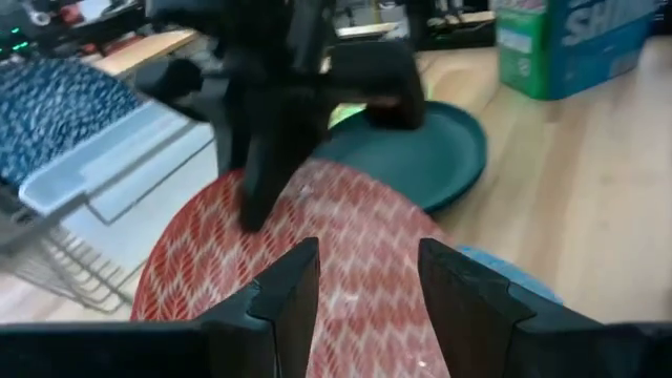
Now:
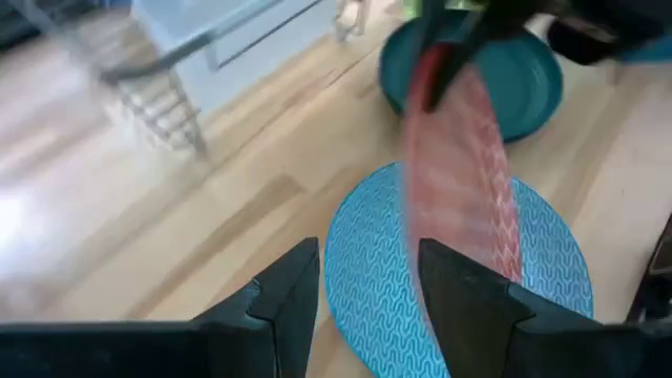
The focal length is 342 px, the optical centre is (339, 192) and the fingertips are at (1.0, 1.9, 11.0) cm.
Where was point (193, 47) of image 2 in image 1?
[70, 207]
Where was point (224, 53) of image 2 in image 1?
[111, 208]
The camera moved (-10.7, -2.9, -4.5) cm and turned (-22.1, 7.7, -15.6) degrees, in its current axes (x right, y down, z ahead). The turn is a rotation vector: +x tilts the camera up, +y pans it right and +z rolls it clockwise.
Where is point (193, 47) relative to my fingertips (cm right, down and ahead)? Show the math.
Match in image 1: (70, 207)
Lens distortion: small
Corrected for the turn = (70, 207) rotated by (22.1, -7.7, 15.6) degrees = (-24, -39)
Shift in x = -24 - 193 = -217 px
Pixels from centre = -24 - 339 = -363 px
Depth = (focal length * move right - pixels from centre * move ahead) / shift = (342 * (-10.7) - (-363) * (-4.5)) / (-217) = (-3659.4 - 1633.5) / (-217) = -5292.9 / (-217) = 24.4 cm
Right of the camera = (x - centre x) * depth / focal length = (193 - 339) * 24.4 / 342 = -10.4 cm
Down from the camera = (y - centre y) * depth / focal length = (47 - 192) * 24.4 / 342 = -10.3 cm
Offset = (right, down, depth) - fingertips = (-10.4, -10.3, 24.4) - (1.0, 1.9, 11.0) = (-11.4, -12.2, 13.4) cm
Is that point where the fingertips would close? no
